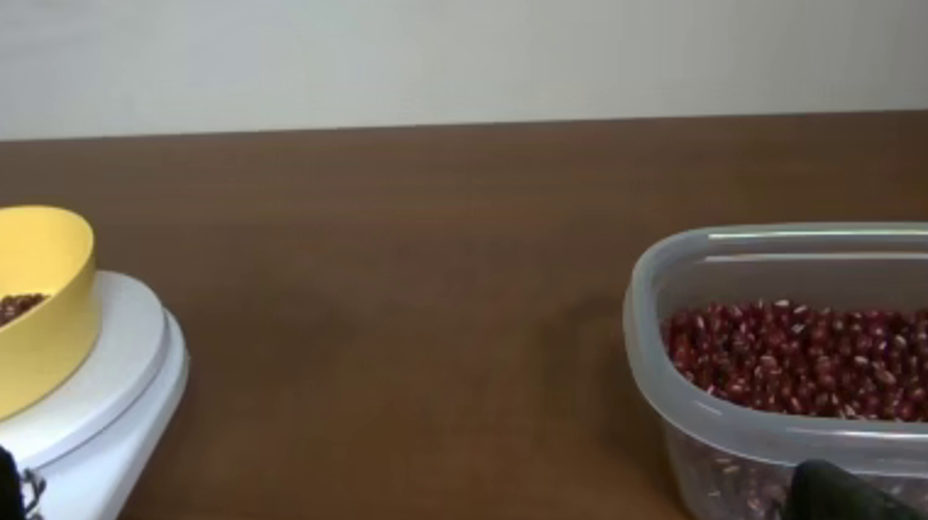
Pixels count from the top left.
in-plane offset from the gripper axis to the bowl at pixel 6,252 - left by 19.7 cm, down by 11.0 cm
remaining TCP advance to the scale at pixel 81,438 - 17.5 cm
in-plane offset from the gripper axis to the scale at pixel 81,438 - left by 13.2 cm, down by 14.5 cm
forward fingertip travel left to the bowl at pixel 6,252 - 26.6 cm
